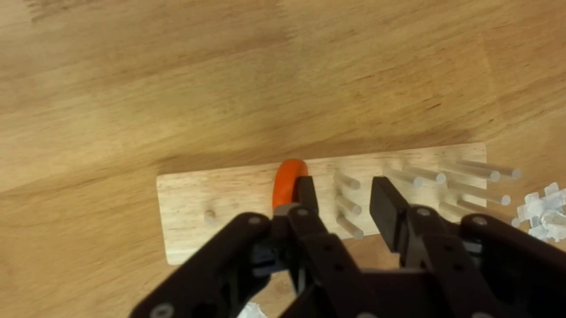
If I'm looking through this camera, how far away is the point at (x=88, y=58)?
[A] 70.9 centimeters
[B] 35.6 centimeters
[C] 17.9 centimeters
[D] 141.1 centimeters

C

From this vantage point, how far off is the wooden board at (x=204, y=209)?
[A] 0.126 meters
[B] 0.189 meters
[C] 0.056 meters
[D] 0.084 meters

B

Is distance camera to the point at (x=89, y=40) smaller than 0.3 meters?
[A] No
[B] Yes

B

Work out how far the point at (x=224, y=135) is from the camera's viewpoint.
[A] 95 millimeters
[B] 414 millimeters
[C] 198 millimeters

C

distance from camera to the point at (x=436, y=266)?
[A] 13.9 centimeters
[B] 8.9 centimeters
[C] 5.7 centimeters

B

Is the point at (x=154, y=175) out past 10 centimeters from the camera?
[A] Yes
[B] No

A

